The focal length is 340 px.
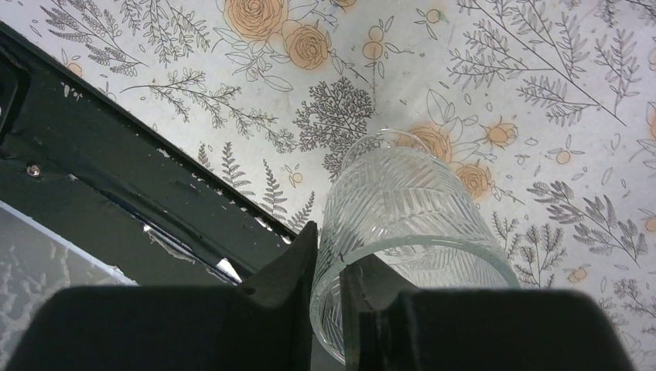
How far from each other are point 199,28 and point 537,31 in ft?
0.709

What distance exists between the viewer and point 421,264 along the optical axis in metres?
0.166

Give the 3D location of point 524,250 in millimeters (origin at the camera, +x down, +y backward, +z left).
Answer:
(47, -256, -149)

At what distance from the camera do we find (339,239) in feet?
0.384

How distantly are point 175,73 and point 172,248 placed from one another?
0.454 feet

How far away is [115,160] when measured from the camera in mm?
255

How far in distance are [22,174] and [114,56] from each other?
0.415ft

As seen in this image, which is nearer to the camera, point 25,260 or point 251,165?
point 251,165

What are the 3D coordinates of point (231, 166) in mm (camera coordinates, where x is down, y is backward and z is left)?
(-17, -250, 74)

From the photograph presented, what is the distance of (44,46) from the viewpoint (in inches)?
9.08

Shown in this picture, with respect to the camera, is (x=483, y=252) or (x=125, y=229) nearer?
(x=483, y=252)

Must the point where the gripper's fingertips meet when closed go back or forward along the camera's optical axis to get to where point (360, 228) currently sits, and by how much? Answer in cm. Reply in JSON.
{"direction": "back", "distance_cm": 3.5}

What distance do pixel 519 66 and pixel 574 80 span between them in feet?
0.122

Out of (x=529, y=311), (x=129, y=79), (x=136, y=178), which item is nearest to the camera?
(x=529, y=311)

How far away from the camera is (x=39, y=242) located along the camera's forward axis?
28.2cm

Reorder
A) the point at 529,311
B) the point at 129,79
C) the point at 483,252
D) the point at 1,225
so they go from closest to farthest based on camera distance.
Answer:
the point at 529,311
the point at 483,252
the point at 129,79
the point at 1,225

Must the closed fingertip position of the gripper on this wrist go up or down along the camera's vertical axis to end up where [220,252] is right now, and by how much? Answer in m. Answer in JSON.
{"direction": "down", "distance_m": 0.034}

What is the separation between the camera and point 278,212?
0.260 metres

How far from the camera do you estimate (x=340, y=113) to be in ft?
0.760

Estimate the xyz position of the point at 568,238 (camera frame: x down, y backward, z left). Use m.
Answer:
(0.037, -0.250, -0.180)

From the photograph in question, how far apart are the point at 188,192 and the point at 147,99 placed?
0.074 meters

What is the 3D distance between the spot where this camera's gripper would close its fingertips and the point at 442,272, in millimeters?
57

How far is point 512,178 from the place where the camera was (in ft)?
0.782

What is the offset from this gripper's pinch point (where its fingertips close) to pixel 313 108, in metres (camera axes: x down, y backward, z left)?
(-0.074, -0.082, 0.011)

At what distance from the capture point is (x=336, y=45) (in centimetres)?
21.7

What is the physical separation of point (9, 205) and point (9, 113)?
0.080 meters
